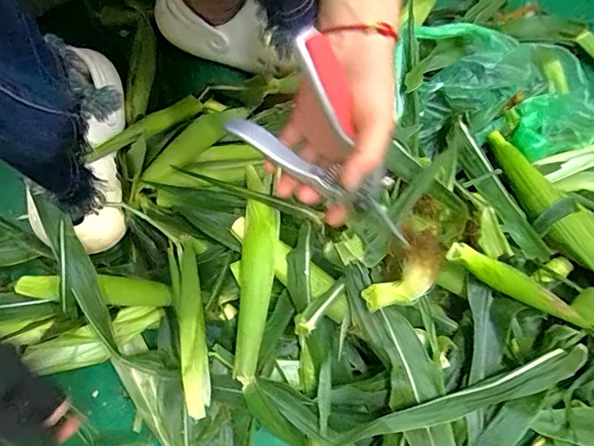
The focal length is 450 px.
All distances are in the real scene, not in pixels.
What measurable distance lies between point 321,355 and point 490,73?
355mm

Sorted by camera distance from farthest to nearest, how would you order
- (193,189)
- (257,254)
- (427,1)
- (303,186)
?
1. (427,1)
2. (193,189)
3. (257,254)
4. (303,186)

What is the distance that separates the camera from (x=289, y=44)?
392 mm

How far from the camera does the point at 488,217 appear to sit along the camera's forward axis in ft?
1.433

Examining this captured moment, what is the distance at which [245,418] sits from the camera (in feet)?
1.610

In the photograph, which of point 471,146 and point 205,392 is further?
point 471,146

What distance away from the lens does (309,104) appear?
1.180 ft

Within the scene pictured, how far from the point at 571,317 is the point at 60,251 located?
20.44 inches

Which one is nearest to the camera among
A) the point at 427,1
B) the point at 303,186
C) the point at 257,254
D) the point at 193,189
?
the point at 303,186

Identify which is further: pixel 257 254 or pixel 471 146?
pixel 471 146

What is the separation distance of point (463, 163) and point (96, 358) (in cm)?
47.2

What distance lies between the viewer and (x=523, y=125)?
1.781ft

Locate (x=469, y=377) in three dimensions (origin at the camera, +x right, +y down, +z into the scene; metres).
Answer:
(0.161, 0.145, 0.435)

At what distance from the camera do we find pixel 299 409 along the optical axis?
46.2cm

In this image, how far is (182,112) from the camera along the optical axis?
54.0 cm

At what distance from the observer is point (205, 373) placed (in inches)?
19.05

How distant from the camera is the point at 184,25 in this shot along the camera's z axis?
1.811ft

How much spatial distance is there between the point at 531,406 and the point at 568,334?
0.087 m

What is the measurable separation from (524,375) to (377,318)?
0.150 metres

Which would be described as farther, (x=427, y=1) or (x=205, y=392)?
(x=427, y=1)

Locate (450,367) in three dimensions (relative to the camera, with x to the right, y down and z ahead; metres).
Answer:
(0.146, 0.139, 0.443)

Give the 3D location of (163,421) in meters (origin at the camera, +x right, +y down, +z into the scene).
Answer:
(-0.152, 0.225, 0.505)

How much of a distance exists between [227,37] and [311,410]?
0.429 metres
